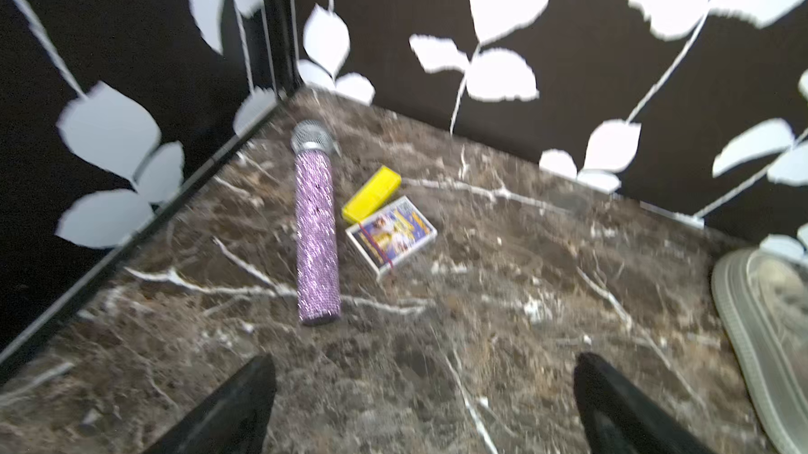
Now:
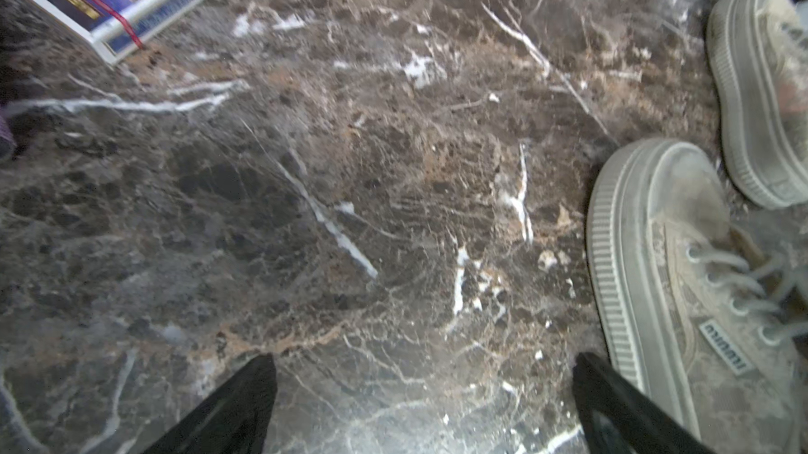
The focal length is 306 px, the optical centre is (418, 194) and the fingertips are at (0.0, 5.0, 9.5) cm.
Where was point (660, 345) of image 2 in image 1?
out of view
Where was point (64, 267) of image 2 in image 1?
[339, 394]
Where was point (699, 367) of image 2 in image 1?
out of view
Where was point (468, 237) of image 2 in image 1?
[568, 453]
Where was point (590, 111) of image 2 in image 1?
[672, 366]
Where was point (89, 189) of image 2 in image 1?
[356, 350]
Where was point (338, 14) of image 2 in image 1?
[486, 265]
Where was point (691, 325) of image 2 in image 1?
out of view
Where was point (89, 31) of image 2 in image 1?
[378, 268]
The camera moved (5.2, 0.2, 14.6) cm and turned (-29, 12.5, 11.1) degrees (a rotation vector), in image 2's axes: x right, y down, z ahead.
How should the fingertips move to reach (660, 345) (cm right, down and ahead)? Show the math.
Match in image 1: out of view, so can't triangulate
Depth by eye ≈ 18.4 cm
Right of the camera ≈ 14.6 cm
Down from the camera ≈ 8.6 cm
Offset = (right, down, depth) - fingertips = (14.6, 8.6, 18.4) - (0.0, 5.0, 9.5) = (14.6, 3.6, 8.9) cm
Would the fingertips close on that exact spot? no
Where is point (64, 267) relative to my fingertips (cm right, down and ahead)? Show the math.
Match in image 1: (339, 394)
Lens distortion: small
Without the rotation = (339, 394) rotated by (29, -12.5, -11.1) degrees = (306, 238)
Disparity in x = 306 - 64 = 242 px
Pixels from centre = 306 - 418 = -112 px
Depth = (focal length · move right - pixels from centre · move ahead) / disparity = (306 · 5.2 - (-112) · 14.6) / 242 = (1591.2 - (-1635.2)) / 242 = 3226.4 / 242 = 13.3 cm
Right of the camera ≈ -15.5 cm
Down from the camera ≈ 3.0 cm
Offset = (right, down, depth) - fingertips = (-15.5, 3.0, 13.3) - (0.0, 5.0, 9.5) = (-15.5, -2.0, 3.8) cm
Would the fingertips close on that exact spot? no
